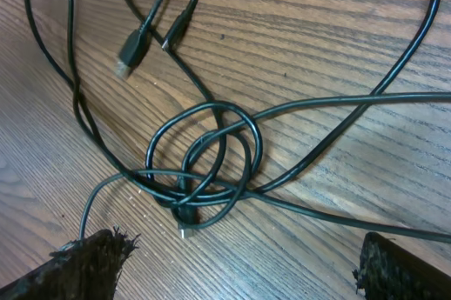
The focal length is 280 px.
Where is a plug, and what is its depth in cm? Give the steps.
Location: (133, 52)
Edge pixels: (119, 76), (146, 29)
Span in pixels = √((146 - 119)² + (76 - 29)²) = 54 px
True span ≈ 4.8 cm
Distance from the camera = focal length · true span / span in pixels = 280 · 4.8 / 54 = 24.9 cm
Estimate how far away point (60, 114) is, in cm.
27.5
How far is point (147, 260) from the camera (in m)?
0.21
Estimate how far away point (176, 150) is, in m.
0.21
